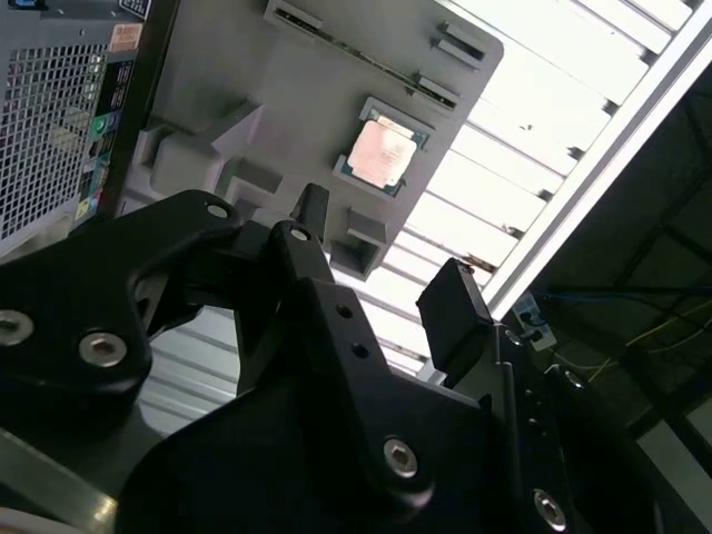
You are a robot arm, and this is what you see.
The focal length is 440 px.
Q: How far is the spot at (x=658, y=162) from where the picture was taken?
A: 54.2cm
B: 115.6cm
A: B
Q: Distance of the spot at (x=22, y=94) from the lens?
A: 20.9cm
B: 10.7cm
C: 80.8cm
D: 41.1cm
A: A
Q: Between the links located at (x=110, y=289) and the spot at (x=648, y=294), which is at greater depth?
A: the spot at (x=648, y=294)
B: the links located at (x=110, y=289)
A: A
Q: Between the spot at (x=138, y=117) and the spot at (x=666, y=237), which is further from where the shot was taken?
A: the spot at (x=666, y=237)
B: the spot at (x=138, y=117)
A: A
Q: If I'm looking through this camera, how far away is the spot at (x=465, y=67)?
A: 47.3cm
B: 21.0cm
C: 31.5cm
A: C
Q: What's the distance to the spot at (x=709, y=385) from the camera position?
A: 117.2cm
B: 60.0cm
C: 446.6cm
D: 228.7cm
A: A
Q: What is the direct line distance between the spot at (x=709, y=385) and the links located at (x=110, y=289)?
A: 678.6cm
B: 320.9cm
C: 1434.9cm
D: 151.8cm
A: D
